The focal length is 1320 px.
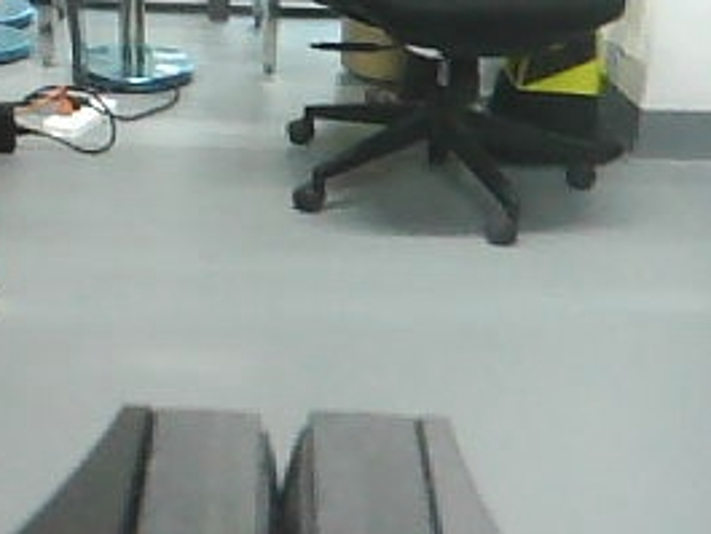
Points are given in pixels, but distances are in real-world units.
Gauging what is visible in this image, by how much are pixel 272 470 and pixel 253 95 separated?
3200mm

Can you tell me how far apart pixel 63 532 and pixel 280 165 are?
2.73 m

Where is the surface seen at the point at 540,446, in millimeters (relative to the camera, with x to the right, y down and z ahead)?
(249, 242, 1822)

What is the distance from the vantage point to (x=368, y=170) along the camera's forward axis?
110.36 inches

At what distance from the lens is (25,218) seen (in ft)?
8.09

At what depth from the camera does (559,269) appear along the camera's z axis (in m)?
2.37

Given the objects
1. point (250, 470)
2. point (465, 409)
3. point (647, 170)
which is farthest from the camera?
point (647, 170)

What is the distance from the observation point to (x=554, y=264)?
2395mm

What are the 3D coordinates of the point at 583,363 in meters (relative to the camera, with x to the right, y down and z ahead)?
(0.346, 0.146, 2.057)

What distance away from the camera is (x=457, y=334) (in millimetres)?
2121

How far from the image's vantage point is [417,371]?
1997mm

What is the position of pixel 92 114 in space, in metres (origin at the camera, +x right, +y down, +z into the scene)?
(-0.594, -0.348, 2.947)

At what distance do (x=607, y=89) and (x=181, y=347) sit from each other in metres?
1.47

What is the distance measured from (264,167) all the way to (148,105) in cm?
51.1

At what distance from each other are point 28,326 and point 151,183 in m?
0.68

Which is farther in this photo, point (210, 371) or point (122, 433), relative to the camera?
point (210, 371)

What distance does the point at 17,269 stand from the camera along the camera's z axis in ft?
7.36

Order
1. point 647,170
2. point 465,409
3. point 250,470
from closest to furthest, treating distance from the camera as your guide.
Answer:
point 250,470 → point 465,409 → point 647,170

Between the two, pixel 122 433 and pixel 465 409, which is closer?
pixel 122 433

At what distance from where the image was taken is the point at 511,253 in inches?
95.98

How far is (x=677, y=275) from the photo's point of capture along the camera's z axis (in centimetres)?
238.5

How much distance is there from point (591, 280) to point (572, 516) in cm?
73.6
